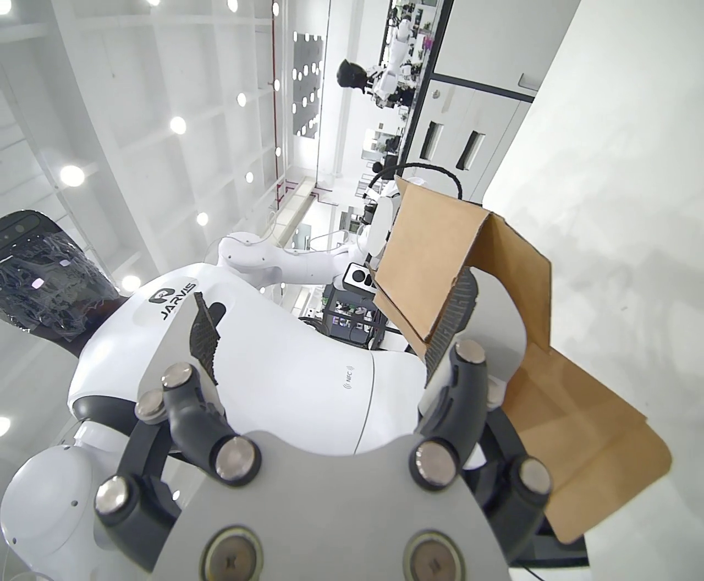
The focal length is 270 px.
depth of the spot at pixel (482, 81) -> 70.4 centimeters or so.
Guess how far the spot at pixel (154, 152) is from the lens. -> About 373.0 centimeters from the camera.
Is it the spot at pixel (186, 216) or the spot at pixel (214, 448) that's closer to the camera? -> It's the spot at pixel (214, 448).
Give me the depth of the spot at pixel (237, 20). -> Somewhere near 430.2 centimeters.
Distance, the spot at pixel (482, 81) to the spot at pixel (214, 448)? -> approx 98.3 centimeters
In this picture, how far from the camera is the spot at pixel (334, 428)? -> It's about 36.0 centimeters away.
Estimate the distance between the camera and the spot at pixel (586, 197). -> I'd say 32.3 centimeters.
